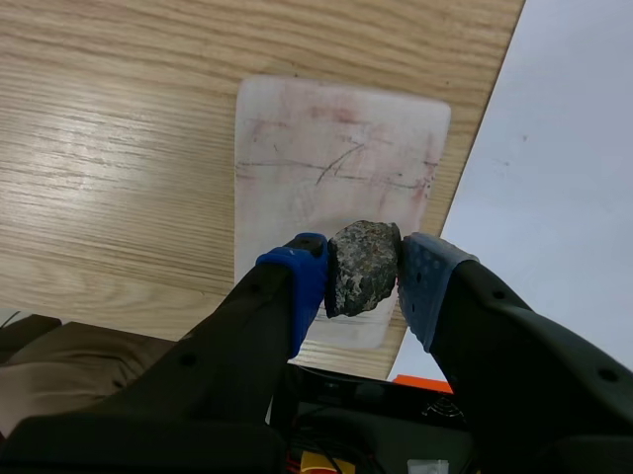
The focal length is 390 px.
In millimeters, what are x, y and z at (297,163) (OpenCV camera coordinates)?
(-7, -24, 114)

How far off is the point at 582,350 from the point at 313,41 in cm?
10.0

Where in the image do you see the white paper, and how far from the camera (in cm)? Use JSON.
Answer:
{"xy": [554, 149], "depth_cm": 11.6}

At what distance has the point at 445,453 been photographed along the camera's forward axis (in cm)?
42.6

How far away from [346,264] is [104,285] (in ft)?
0.36

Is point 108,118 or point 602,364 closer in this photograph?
point 602,364

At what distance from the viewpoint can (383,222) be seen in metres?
0.12

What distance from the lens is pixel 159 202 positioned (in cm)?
14.1

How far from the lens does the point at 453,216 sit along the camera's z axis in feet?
0.43

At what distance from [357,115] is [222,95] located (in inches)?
1.70

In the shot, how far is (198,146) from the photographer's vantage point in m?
0.13

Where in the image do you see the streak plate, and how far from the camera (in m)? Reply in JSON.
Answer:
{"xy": [337, 157], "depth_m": 0.112}

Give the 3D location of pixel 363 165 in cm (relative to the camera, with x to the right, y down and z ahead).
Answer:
(1.3, -2.3, 11.2)

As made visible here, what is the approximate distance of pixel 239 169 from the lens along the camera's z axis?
11.7 cm

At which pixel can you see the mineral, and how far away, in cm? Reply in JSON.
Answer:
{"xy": [364, 266], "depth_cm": 12.4}

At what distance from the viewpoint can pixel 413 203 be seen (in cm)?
11.7

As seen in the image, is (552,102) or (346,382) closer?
(552,102)

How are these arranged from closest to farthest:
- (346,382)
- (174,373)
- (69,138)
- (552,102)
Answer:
(174,373) → (552,102) → (69,138) → (346,382)

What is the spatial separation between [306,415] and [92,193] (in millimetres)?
340

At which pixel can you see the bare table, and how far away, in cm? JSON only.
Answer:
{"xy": [109, 149], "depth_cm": 13.2}

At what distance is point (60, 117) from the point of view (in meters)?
0.13
